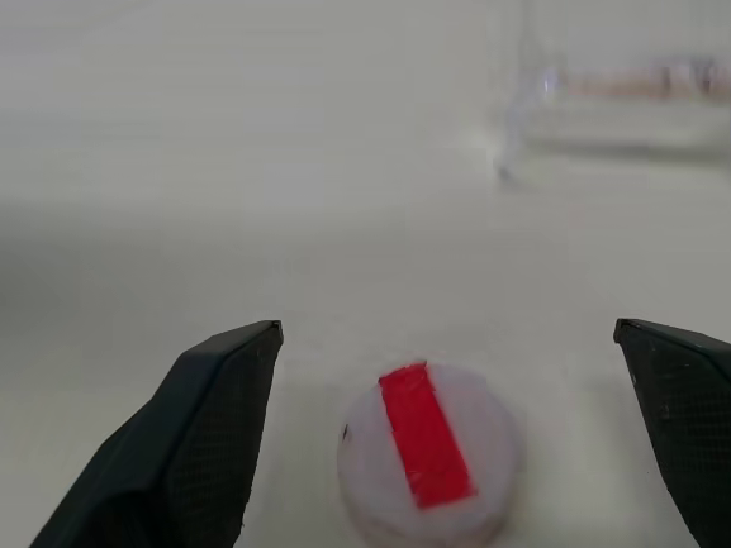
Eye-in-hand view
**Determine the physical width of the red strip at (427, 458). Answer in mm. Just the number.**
10

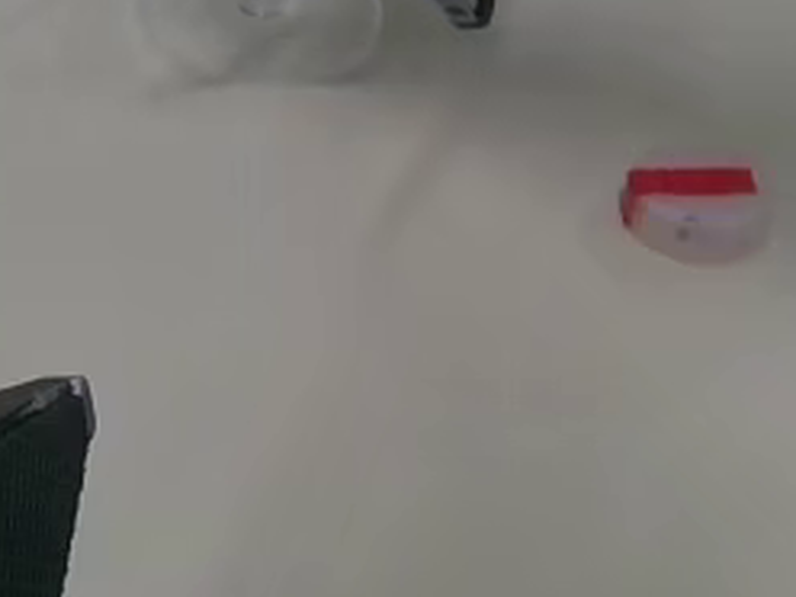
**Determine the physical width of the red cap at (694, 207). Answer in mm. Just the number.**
40

